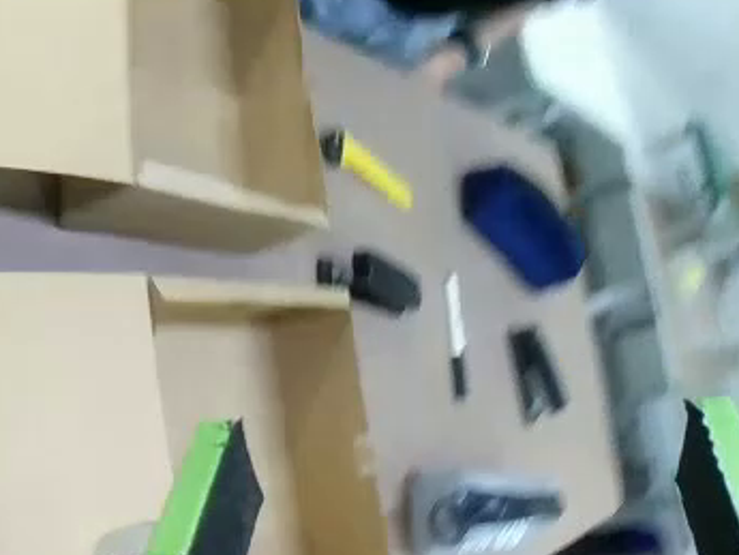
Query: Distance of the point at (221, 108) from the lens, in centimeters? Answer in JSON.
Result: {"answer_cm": 62.4}
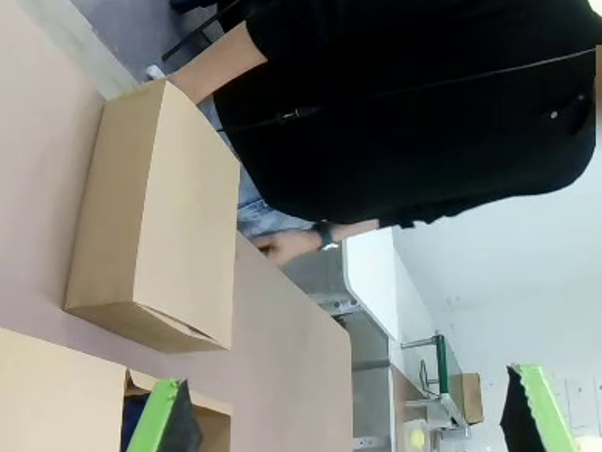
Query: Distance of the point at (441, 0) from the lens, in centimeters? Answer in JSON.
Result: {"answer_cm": 70.8}
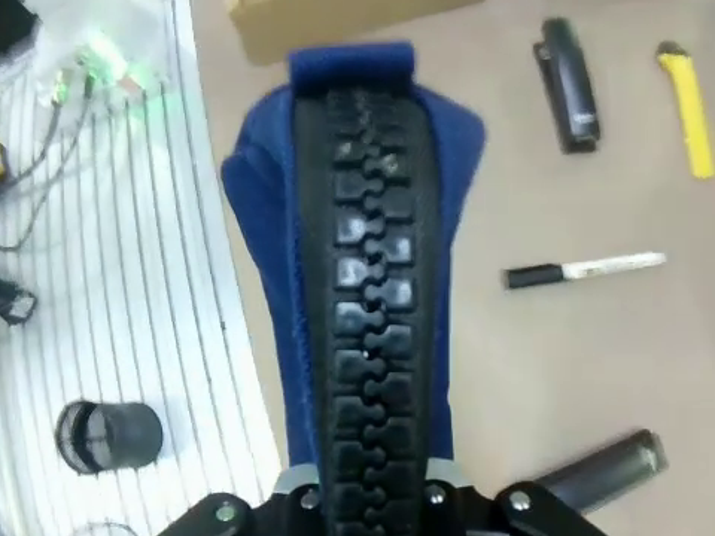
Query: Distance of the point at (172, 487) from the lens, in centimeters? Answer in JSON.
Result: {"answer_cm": 54.1}
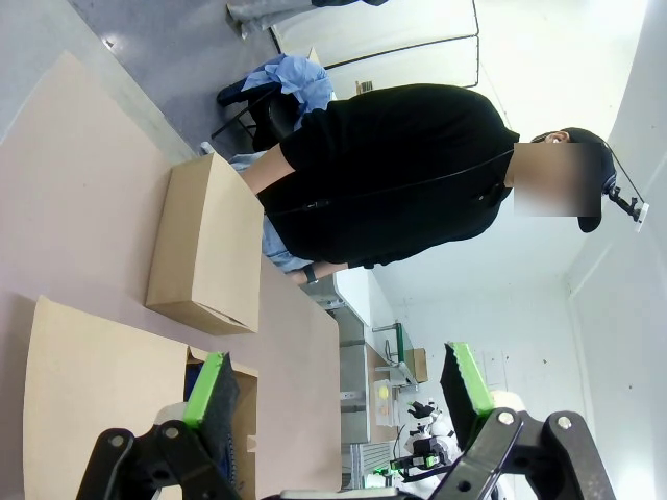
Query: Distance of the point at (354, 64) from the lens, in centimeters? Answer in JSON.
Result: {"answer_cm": 293.0}
